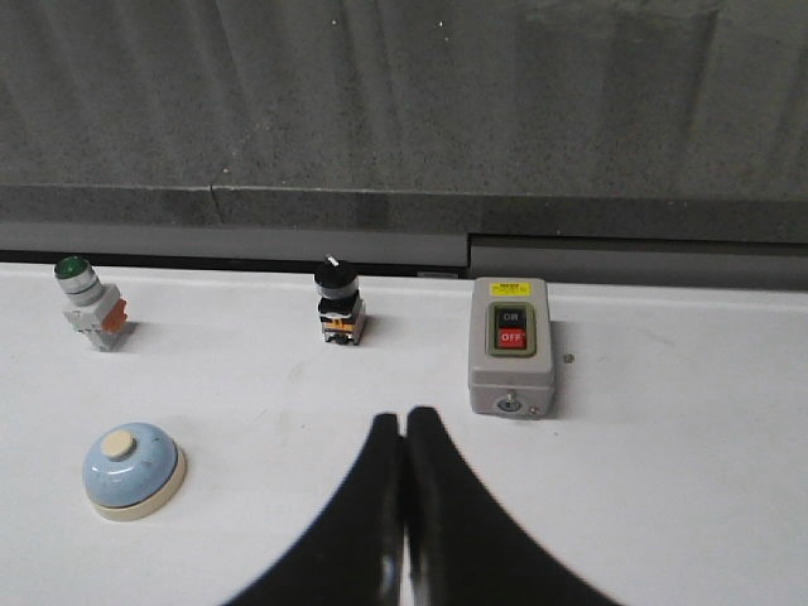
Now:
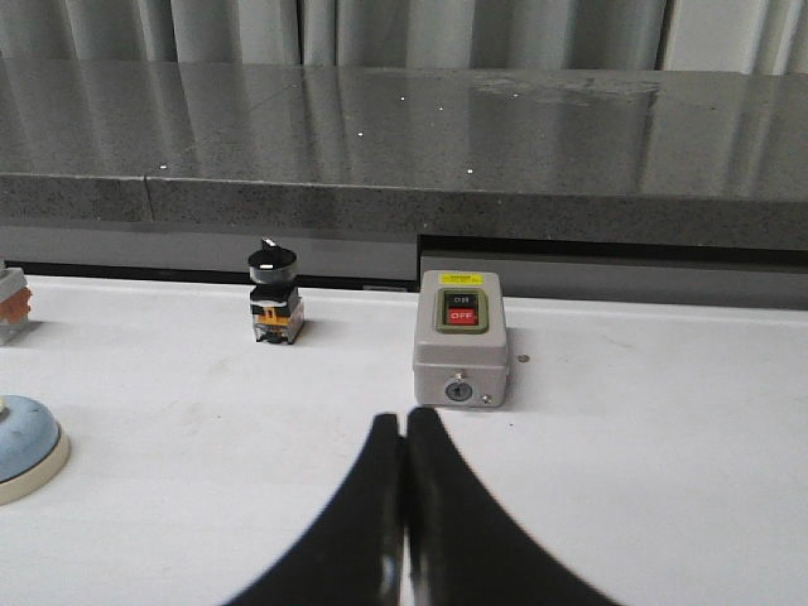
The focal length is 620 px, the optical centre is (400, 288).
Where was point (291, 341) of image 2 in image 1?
[356, 342]
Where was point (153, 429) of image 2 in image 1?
[250, 440]
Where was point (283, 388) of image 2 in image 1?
[354, 394]
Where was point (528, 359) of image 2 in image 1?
[572, 359]
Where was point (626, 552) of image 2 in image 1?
[651, 564]
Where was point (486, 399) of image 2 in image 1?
[534, 411]
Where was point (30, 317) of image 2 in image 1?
[127, 321]
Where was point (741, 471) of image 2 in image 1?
[759, 482]
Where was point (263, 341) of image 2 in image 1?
[331, 342]
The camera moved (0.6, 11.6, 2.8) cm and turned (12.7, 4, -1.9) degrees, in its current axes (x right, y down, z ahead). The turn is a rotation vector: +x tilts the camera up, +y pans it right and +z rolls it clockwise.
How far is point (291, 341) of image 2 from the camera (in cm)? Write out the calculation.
In image 1: (356, 342)
Lens distortion: small
With the camera's turn undone = (356, 342) rotated by (-12.7, -4, 1.9) degrees = (305, 484)
Shift in y = 484 − 341 = 143 px
Pixels from centre = 484 − 288 = 196 px
Depth = (focal length × move down − pixels from centre × move ahead) ÷ shift = (620 × 11.6 − 196 × 2.8) ÷ 143 = (7192 − 548.8) ÷ 143 = 6643.2 ÷ 143 = 46.5 cm
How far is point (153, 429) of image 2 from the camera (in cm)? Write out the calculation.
In image 1: (250, 440)
Lens distortion: small
With the camera's turn undone = (250, 440) rotated by (-12.7, -4, 1.9) degrees = (180, 595)
Shift in y = 595 − 429 = 166 px
Pixels from centre = 595 − 288 = 307 px
Depth = (focal length × move down − pixels from centre × move ahead) ÷ shift = (620 × 11.6 − 307 × 2.8) ÷ 166 = (7192 − 859.6) ÷ 166 = 6332.4 ÷ 166 = 38.1 cm
